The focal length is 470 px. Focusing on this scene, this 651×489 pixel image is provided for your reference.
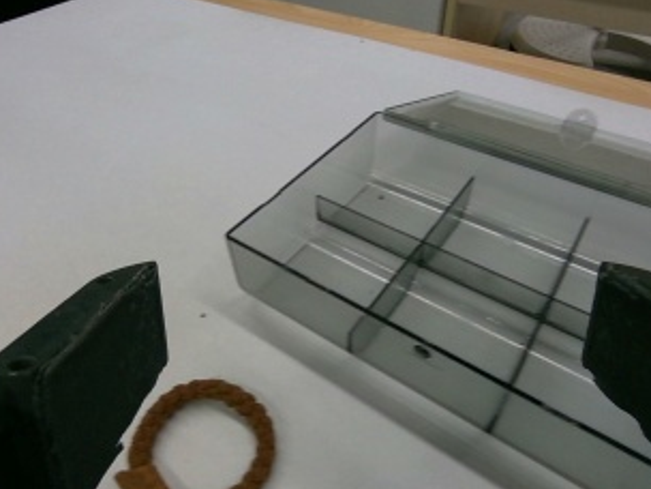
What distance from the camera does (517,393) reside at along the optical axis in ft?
0.453

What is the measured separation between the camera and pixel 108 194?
0.933 ft

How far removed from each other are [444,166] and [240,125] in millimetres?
156

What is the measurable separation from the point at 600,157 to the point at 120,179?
0.994 feet

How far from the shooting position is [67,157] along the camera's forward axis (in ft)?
1.029

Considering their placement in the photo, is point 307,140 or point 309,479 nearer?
point 309,479

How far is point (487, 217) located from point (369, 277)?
0.078 metres

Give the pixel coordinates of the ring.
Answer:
(204, 440)

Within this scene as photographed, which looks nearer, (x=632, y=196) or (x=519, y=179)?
(x=632, y=196)

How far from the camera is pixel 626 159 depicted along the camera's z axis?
288 mm

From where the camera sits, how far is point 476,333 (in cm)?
20.1

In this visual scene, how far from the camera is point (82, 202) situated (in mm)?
280

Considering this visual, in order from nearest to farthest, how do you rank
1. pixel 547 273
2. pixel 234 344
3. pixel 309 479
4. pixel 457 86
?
pixel 309 479, pixel 234 344, pixel 547 273, pixel 457 86

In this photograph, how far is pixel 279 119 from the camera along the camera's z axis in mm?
342

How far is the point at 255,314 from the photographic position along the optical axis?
217 mm

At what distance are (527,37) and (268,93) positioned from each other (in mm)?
1671

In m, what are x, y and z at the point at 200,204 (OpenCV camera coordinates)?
(-0.073, -0.023, 0.274)

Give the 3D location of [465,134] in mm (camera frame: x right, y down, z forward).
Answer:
(73, -57, 241)

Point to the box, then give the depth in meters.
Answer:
[478, 271], 0.205 meters
